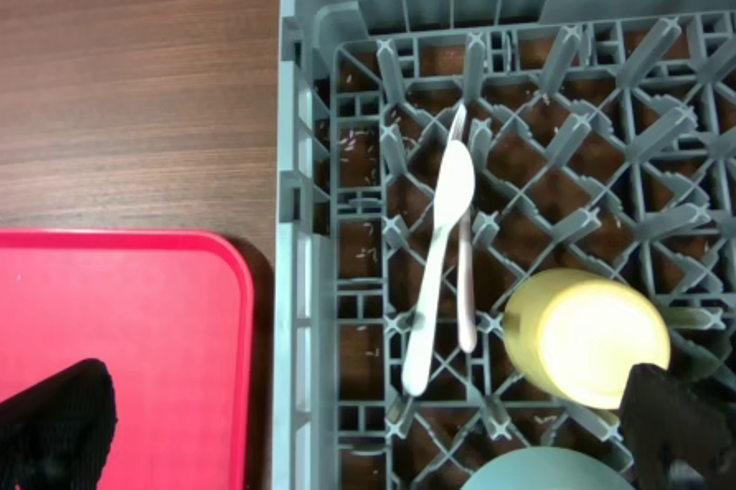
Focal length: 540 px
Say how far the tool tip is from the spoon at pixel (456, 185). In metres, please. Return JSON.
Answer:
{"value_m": 0.238}
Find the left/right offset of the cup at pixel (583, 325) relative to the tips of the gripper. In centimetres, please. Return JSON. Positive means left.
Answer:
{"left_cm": -9.6}
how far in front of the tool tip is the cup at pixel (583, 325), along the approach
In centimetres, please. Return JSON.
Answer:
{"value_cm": 12.2}
